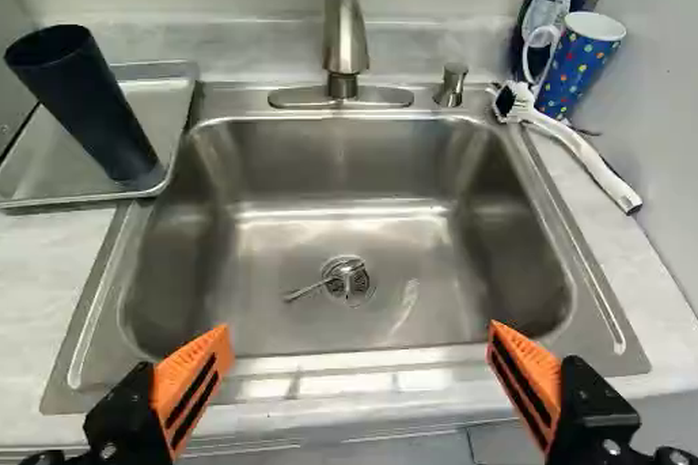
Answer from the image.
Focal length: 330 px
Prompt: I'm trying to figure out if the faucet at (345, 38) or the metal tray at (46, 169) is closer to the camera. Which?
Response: the faucet

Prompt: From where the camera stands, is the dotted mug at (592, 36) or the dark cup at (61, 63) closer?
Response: the dark cup

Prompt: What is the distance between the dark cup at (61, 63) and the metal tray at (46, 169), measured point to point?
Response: 22.5 centimetres

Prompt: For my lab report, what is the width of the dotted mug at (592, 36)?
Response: 12.6 centimetres

